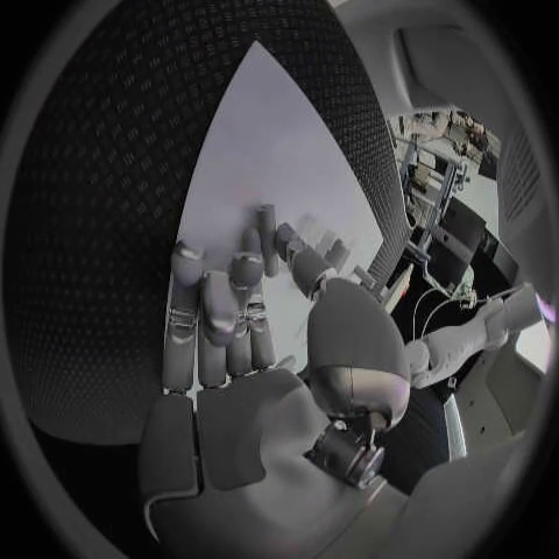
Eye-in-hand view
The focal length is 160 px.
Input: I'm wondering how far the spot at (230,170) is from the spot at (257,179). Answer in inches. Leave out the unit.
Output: 0.9
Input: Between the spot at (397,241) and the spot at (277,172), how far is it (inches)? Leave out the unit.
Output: 20.0
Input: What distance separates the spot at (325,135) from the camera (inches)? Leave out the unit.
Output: 4.7
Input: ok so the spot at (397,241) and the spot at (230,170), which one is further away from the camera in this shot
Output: spot at (397,241)
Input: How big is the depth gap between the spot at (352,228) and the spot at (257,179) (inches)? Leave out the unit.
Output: 4.0
